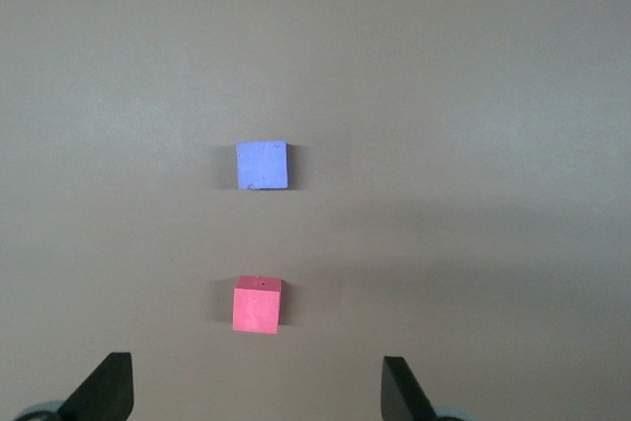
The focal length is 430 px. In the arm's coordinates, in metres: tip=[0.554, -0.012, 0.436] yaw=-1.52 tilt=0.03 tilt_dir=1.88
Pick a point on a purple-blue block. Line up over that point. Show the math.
Purple-blue block: at (263, 168)
Spot straight below the gripper: (288, 234)
Gap right in the picture: about -0.028 m
Gap up in the picture: about 0.091 m
Picture right, in the arm's axes = (cos(yaw), sin(yaw)) = (cos(-1.52), sin(-1.52)) = (0.051, -0.999)
Picture up, in the arm's axes = (-sin(yaw), cos(yaw)) = (0.999, 0.051)
Move = gap right * picture right + gap up * picture up = -0.028 * (0.051, -0.999) + 0.091 * (0.999, 0.051) = (0.089, 0.033) m
Target = tip + move = (0.554, -0.012) + (0.089, 0.033) = (0.643, 0.021) m
Length of the move = sqrt(0.089^2 + 0.033^2) = 0.095 m
Lined up already (within 0.02 m)? 0.095 >= 0.02, so no
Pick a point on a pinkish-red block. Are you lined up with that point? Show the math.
Pinkish-red block: at (257, 294)
Spot straight below the gripper: (288, 234)
Gap right in the picture: about -0.040 m
Gap up in the picture: about -0.072 m
Picture right, in the arm's axes = (cos(yaw), sin(yaw)) = (cos(-1.52), sin(-1.52)) = (0.051, -0.999)
Picture up, in the arm's axes = (-sin(yaw), cos(yaw)) = (0.999, 0.051)
Move = gap right * picture right + gap up * picture up = -0.040 * (0.051, -0.999) + (-0.072) * (0.999, 0.051) = (-0.074, 0.036) m
Target = tip + move = (0.554, -0.012) + (-0.074, 0.036) = (0.480, 0.024) m
Length of the move = sqrt((-0.074)^2 + 0.036^2) = 0.082 m
Lined up (within 0.02 m)? 0.082 >= 0.02, so no
